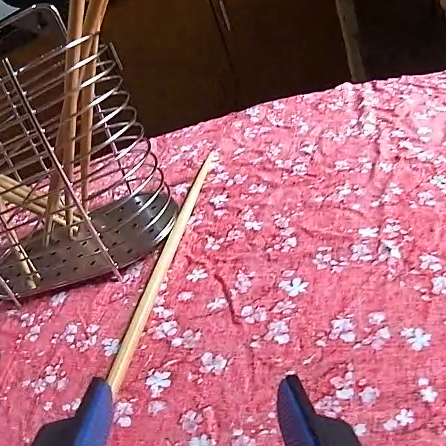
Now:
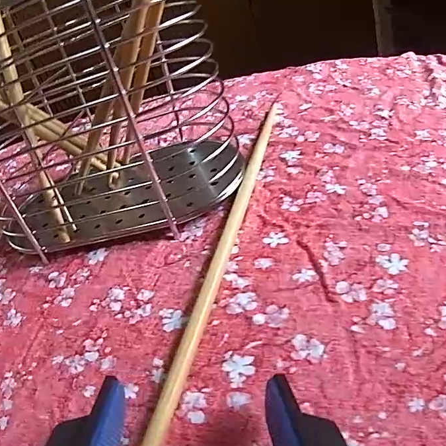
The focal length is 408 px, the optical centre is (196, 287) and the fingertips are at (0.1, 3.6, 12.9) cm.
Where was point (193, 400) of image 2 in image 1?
[123, 408]
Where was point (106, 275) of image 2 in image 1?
[65, 314]
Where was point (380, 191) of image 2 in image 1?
[293, 223]
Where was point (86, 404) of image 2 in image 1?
[46, 415]
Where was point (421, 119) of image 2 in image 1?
[343, 149]
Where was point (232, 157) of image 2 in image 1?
[163, 206]
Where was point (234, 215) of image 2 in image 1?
[164, 257]
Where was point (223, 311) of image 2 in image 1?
[150, 337]
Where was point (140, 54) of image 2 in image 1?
[78, 129]
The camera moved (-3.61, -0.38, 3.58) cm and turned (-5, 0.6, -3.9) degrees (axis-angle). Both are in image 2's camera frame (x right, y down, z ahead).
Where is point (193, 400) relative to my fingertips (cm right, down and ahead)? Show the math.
Same point in image 1: (123, 408)
Lens distortion: small
Corrected for the turn = (123, 408) rotated by (5, -0.6, 3.9) degrees = (113, 365)
Parallax in x = 113 - 193 = -80 px
Pixels from centre = 113 - 196 = -83 px
Depth = (focal length * move right - pixels from centre * move ahead) / parallax = (408 * (-3.61) - (-83) * 3.58) / (-80) = (-1472.88 - (-297.14)) / (-80) = -1175.74 / (-80) = 14.7 cm
Right of the camera = (x - centre x) * depth / focal length = (193 - 196) * 14.7 / 408 = -0.1 cm
Down from the camera = (y - centre y) * depth / focal length = (400 - 287) * 14.7 / 408 = 4.1 cm
Offset = (right, down, depth) - fingertips = (-0.1, 4.1, 14.7) - (0.1, 3.6, 12.9) = (-0.2, 0.5, 1.8) cm
Between the fingers? maybe
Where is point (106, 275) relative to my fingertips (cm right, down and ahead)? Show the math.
Same point in image 1: (65, 314)
Lens distortion: too large to triangulate
Estimated depth ≈ 19.1 cm
Right of the camera = (x - centre x) * depth / focal length = (106 - 196) * 19.1 / 408 = -4.2 cm
Down from the camera = (y - centre y) * depth / focal length = (275 - 287) * 19.1 / 408 = -0.6 cm
Offset = (right, down, depth) - fingertips = (-4.2, -0.6, 19.1) - (0.1, 3.6, 12.9) = (-4.3, -4.2, 6.2) cm
Between the fingers? no
